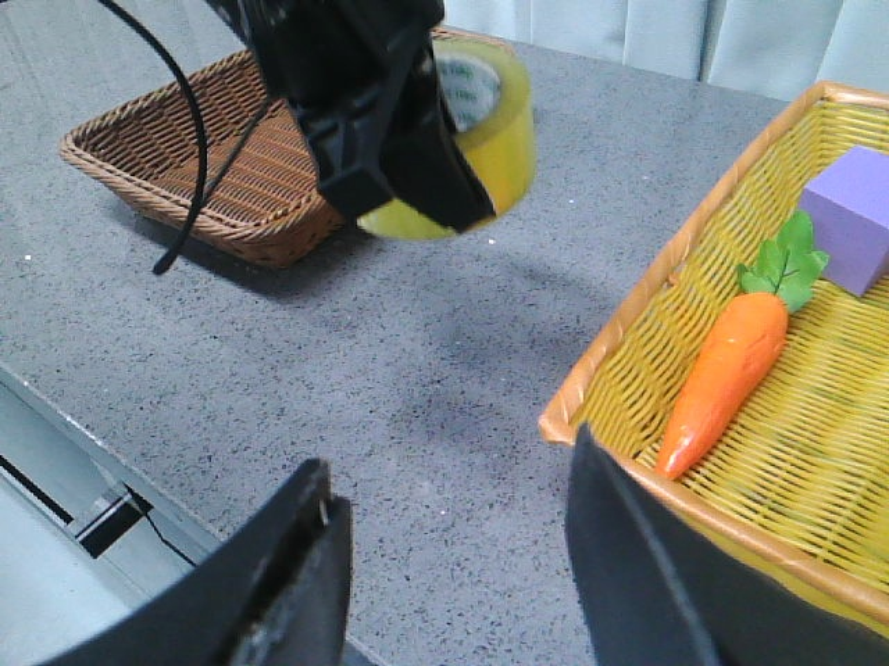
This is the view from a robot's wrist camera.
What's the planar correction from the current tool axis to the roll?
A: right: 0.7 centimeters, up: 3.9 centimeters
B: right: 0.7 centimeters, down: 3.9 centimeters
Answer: A
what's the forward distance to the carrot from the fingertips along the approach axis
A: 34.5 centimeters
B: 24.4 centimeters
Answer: B
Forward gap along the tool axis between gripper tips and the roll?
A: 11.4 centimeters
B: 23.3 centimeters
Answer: B
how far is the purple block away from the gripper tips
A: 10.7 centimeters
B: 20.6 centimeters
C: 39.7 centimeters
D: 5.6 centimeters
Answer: C
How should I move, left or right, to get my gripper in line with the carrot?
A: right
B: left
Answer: A
